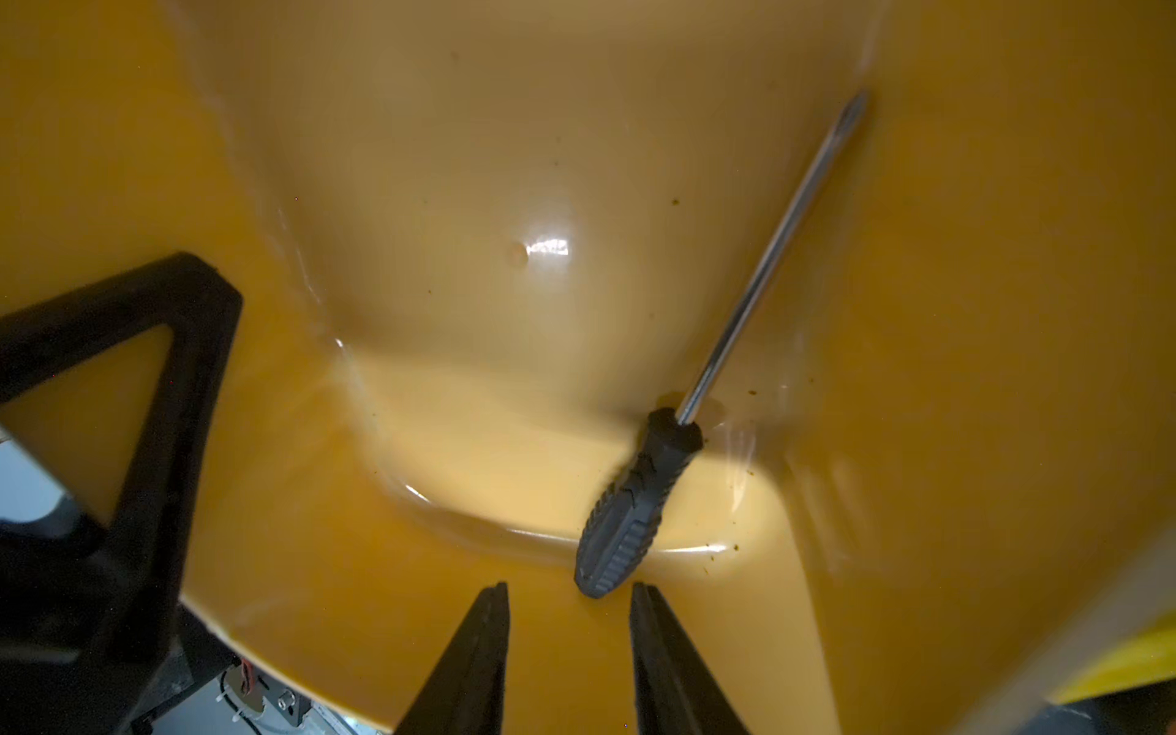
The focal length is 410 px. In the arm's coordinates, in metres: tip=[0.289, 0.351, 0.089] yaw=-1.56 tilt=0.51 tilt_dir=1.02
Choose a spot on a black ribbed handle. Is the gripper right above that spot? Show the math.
Black ribbed handle: pixel (622, 524)
Spot straight below the gripper: (629, 517)
Gap right in the image ≈ -0.002 m
Gap up in the image ≈ -0.004 m
Image right, in the arm's axes = (cos(yaw), sin(yaw)) = (cos(-1.56), sin(-1.56)) = (0.011, -1.000)
Image up, in the arm's axes = (-sin(yaw), cos(yaw)) = (1.000, 0.011)
Move = gap right * image right + gap up * image up = -0.002 * (0.011, -1.000) + (-0.004) * (1.000, 0.011) = (-0.004, 0.002) m
Target = tip + move = (0.289, 0.351) + (-0.004, 0.002) = (0.285, 0.353) m
Distance to move = sqrt((-0.004)^2 + 0.002^2) = 0.004 m
Lined up (within 0.02 m)? 0.004 < 0.02, so yes
